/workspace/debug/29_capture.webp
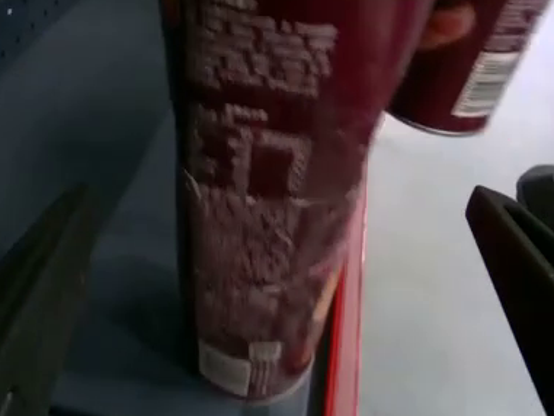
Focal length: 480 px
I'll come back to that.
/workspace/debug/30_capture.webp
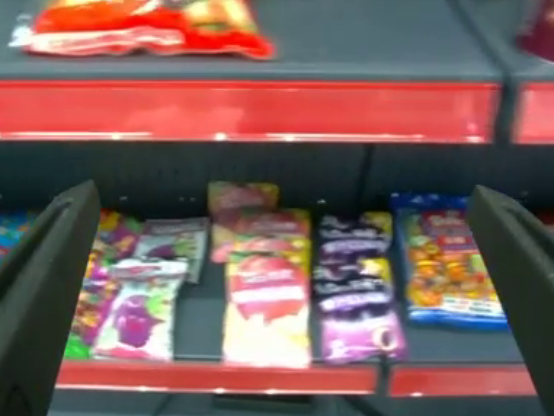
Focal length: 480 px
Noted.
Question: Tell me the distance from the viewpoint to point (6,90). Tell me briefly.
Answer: Estimated at 319 mm.

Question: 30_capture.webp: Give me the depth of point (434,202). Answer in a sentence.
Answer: It's about 773 mm away.

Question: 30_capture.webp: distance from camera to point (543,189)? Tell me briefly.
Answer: 811 mm.

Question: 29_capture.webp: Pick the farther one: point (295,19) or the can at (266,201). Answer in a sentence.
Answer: The can at (266,201) is the more distant one.

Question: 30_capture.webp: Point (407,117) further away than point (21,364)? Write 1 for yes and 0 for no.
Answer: 1

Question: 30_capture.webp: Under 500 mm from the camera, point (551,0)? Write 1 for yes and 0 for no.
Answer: 1

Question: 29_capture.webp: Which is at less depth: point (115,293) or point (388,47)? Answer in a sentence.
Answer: That's point (388,47).

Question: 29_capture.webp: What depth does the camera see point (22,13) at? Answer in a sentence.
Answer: I'd estimate 420 mm.

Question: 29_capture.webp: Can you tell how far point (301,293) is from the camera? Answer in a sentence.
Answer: It's about 166 mm away.

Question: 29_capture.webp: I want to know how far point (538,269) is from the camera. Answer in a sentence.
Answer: The camera is 103 mm from point (538,269).

